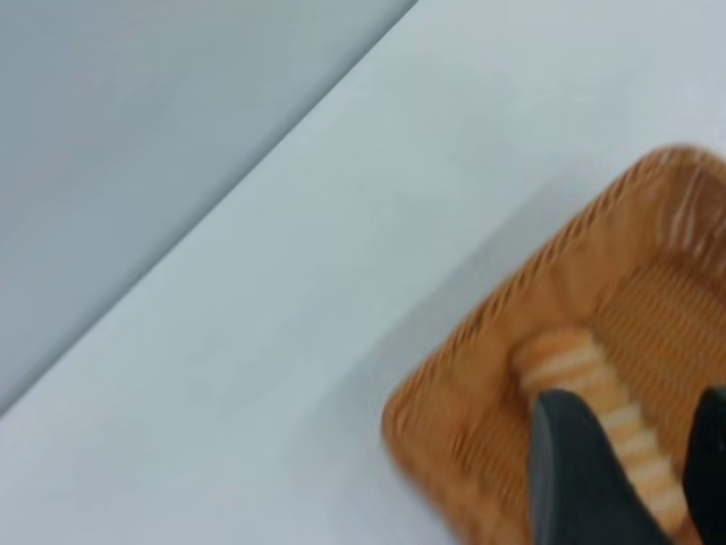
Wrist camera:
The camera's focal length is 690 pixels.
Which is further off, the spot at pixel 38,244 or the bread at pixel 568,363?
the spot at pixel 38,244
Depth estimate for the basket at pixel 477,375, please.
approx. 47.3 centimetres
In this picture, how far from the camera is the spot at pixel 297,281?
approx. 59.0 centimetres
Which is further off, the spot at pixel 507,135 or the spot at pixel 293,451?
the spot at pixel 507,135
